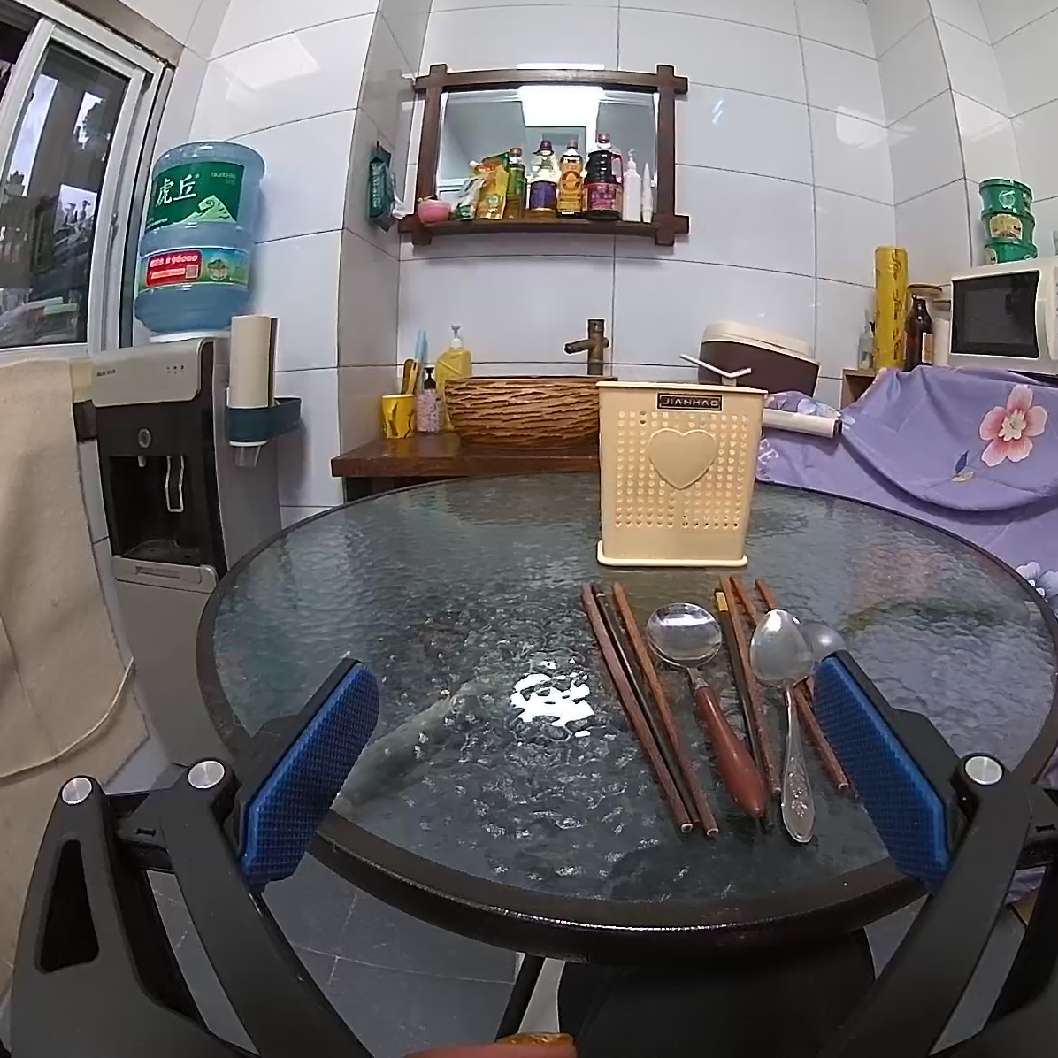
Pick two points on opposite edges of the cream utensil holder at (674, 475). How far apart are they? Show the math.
Real span ≈ 13.1 cm
Edges: (601, 473), (754, 476)
Apparent span = √((754 - 601)² + (476 - 473)²) = 153 px
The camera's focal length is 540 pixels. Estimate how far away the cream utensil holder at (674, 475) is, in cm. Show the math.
Depth = focal length · real span / apparent span = 540 · 13.1 / 153 = 46.2 cm
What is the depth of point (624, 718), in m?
0.263
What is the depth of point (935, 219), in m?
1.169
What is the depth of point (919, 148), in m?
1.152
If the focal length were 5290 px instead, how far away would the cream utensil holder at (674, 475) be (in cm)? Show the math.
Depth = focal length · real span / apparent span = 5290 · 13.1 / 153 = 452.9 cm
